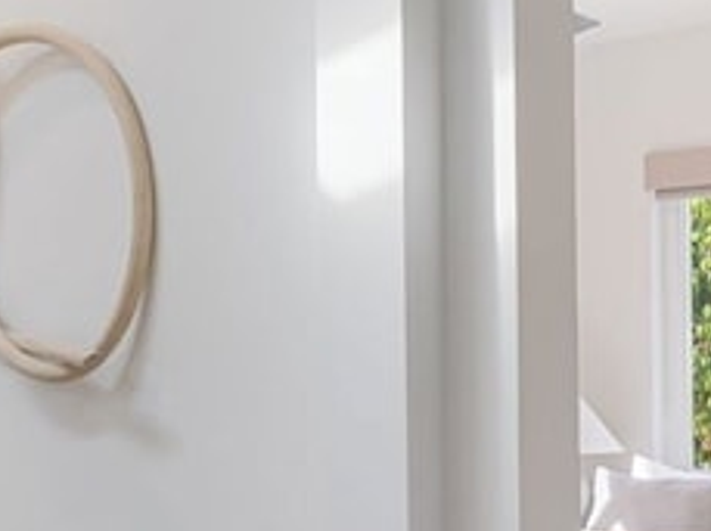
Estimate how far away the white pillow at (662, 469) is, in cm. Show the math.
Endpoints: (630, 464), (705, 474)
Actual size ≈ 25.7 cm
Size in the image = √((705 − 630)² + (474 − 464)²) = 76 px
Focal length ≈ 1960 px
Depth = focal length × actual size / size in the image = 1960 × 25.7 / 76 = 662.8 cm
